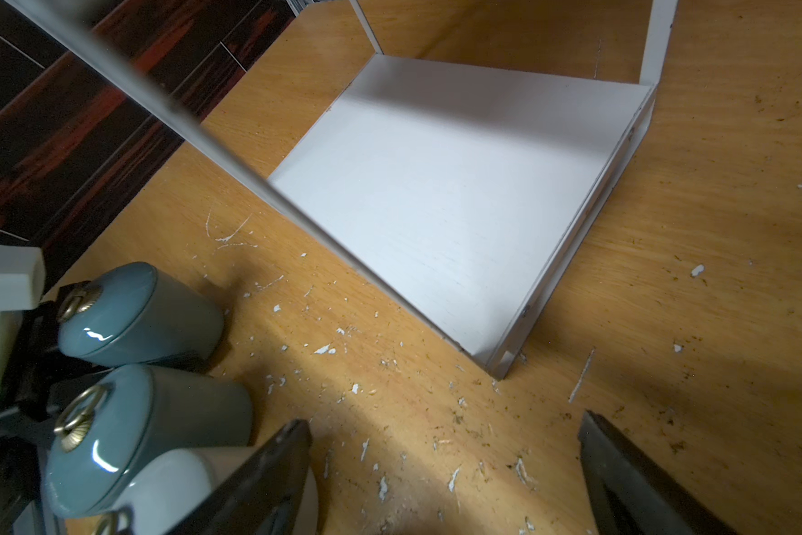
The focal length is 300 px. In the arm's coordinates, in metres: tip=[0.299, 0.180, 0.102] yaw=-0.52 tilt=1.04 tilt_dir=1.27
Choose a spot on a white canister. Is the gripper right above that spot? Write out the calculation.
White canister: pixel (179, 479)
Where the gripper would land: (496, 444)
Gap right in the image ~ -0.133 m
Gap up in the image ~ -0.016 m
Image right, in the arm's axes = (cos(yaw), sin(yaw)) = (cos(-0.52), sin(-0.52)) = (0.868, -0.497)
Image up, in the arm's axes = (-sin(yaw), cos(yaw)) = (0.497, 0.868)
Move = gap right * image right + gap up * image up = -0.133 * (0.868, -0.497) + (-0.016) * (0.497, 0.868) = (-0.123, 0.052) m
Target = tip + move = (0.299, 0.180) + (-0.123, 0.052) = (0.176, 0.232) m
Distance to move = sqrt((-0.123)**2 + 0.052**2) = 0.134 m
Lined up (within 0.02 m)? 0.134 >= 0.02, so no
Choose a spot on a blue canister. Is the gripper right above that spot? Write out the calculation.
Blue canister: pixel (134, 316)
Where the gripper would land: (496, 444)
Gap right in the image ~ -0.247 m
Gap up in the image ~ 0.073 m
Image right, in the arm's axes = (cos(yaw), sin(yaw)) = (cos(-0.52), sin(-0.52)) = (0.868, -0.497)
Image up, in the arm's axes = (-sin(yaw), cos(yaw)) = (0.497, 0.868)
Move = gap right * image right + gap up * image up = -0.247 * (0.868, -0.497) + 0.073 * (0.497, 0.868) = (-0.178, 0.186) m
Target = tip + move = (0.299, 0.180) + (-0.178, 0.186) = (0.121, 0.366) m
Distance to move = sqrt((-0.178)**2 + 0.186**2) = 0.257 m
Lined up (within 0.02 m)? 0.257 >= 0.02, so no
